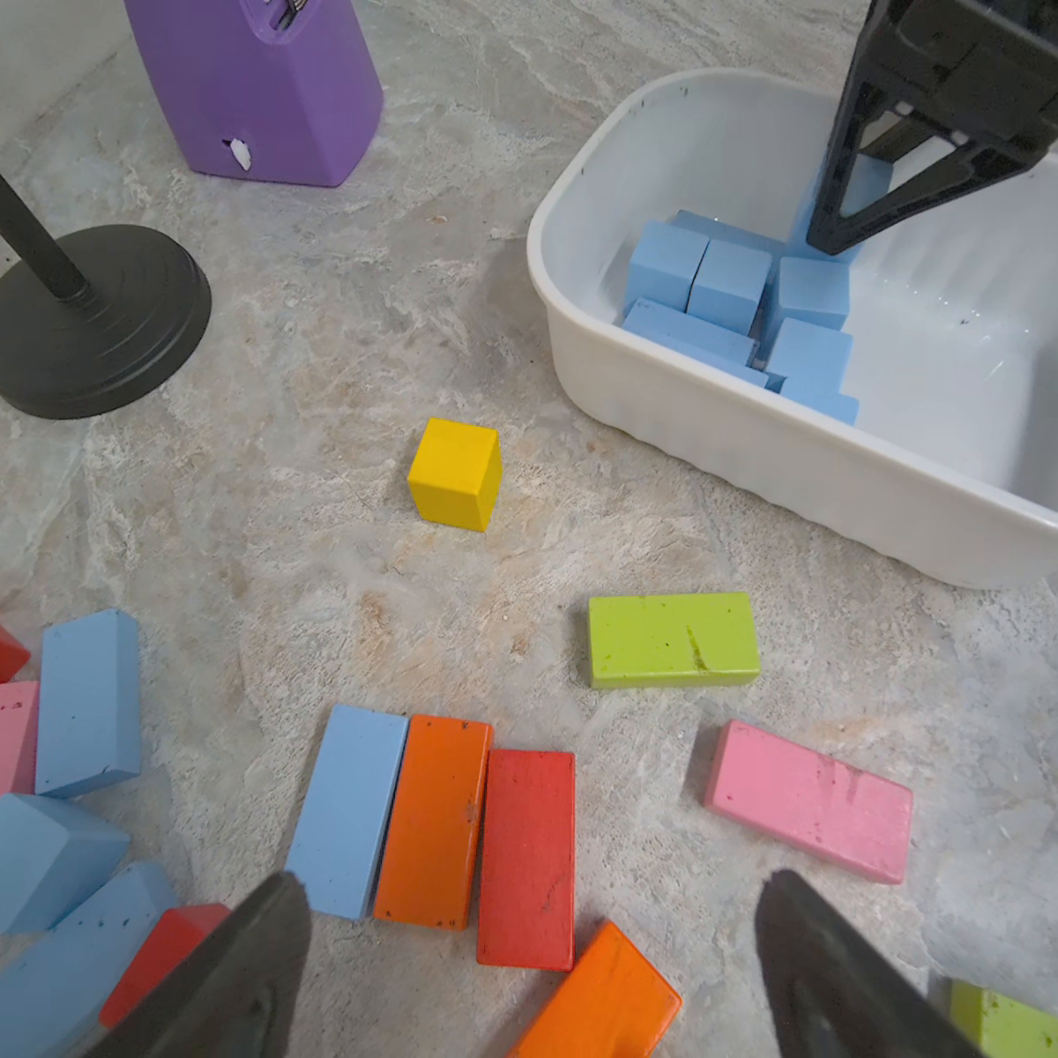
Ignore everything else; how wide is the coloured block? Give it in inches. Tell me briefly.
=> Somewhere near 1.2 inches.
Depth estimate for the table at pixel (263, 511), please. Give it in inches. Tell me briefly.
=> Approximately 10.1 inches.
Judging from the image, how far is the coloured block at pixel (528, 851) from the table? Give it in inches. Tell me briefly.
=> ~6.7 inches
